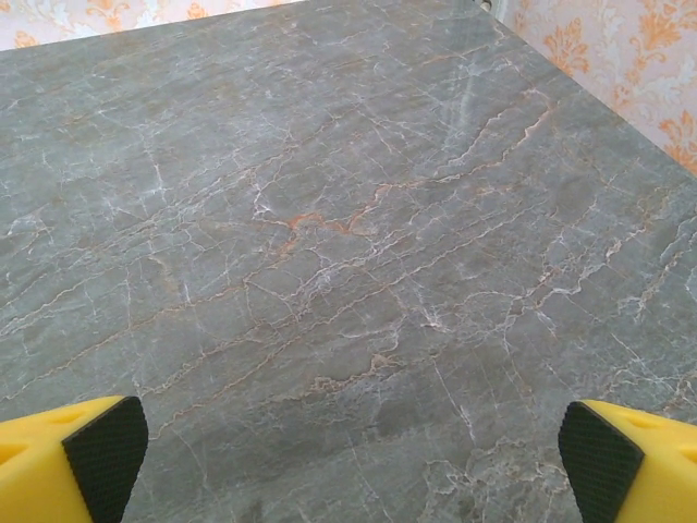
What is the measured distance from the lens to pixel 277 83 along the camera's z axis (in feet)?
0.959

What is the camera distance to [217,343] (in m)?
0.171

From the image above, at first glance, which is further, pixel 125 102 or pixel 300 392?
pixel 125 102

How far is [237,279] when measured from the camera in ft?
0.626

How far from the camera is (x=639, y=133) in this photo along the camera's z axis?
25.0cm

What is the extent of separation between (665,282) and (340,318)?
14.4 centimetres

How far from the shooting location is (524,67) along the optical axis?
0.986 ft

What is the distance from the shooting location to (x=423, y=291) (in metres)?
0.185

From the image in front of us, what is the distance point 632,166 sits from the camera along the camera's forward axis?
23.2cm

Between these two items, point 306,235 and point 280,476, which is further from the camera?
point 306,235

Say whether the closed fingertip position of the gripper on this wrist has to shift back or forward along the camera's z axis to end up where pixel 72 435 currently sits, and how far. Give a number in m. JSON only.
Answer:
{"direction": "back", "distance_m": 0.021}

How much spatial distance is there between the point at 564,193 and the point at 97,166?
258mm

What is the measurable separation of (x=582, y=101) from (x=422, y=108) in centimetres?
10.4

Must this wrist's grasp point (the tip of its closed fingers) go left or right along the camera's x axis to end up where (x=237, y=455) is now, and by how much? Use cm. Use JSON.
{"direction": "left", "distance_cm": 4.0}

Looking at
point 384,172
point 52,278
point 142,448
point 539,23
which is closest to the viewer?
point 142,448

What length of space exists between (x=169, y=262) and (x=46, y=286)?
55 millimetres

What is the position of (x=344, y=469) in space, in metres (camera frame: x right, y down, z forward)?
(-0.003, 0.071, 0.142)

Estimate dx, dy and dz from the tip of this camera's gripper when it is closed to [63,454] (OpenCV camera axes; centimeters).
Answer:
(-4.8, -0.3, -2.4)

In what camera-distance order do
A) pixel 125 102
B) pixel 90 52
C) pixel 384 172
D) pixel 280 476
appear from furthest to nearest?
pixel 90 52 → pixel 125 102 → pixel 384 172 → pixel 280 476

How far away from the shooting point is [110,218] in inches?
8.50

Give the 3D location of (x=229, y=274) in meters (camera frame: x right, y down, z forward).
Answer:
(-0.056, 0.007, 0.193)

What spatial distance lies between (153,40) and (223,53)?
0.220 ft

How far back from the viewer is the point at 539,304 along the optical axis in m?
0.180

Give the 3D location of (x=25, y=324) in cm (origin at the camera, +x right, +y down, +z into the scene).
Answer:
(-13.9, 2.8, 17.9)

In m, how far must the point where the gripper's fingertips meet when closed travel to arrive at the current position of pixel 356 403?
0.064

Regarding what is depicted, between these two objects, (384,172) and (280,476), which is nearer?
(280,476)

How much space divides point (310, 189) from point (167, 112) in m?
0.123
